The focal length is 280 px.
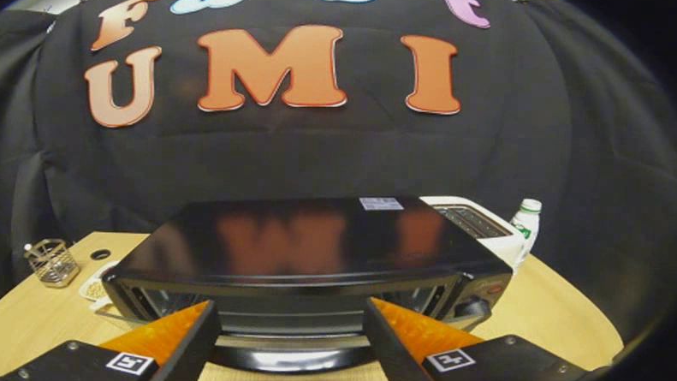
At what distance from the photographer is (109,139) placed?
692 mm

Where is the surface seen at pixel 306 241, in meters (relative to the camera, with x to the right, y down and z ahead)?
(-0.030, 0.056, 0.264)

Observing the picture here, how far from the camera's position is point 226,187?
2.548 ft

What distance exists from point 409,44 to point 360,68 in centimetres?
17.4

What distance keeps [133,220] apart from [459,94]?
1.18 meters

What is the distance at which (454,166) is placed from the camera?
0.79 meters

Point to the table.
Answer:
(20,324)

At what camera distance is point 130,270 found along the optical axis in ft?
0.59

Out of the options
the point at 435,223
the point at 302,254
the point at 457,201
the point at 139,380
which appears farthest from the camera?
the point at 457,201

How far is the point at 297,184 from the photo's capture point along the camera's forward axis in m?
0.79

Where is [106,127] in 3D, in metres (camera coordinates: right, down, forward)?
(-0.757, -0.267, 0.677)

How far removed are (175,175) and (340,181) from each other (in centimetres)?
50.3

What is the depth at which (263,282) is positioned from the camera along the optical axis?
18.8 cm

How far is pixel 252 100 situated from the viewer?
0.70m

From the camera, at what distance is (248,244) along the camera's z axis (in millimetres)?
252

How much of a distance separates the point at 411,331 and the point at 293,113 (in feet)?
2.31

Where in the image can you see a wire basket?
(50, 261)

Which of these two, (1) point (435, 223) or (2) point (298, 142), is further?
(2) point (298, 142)
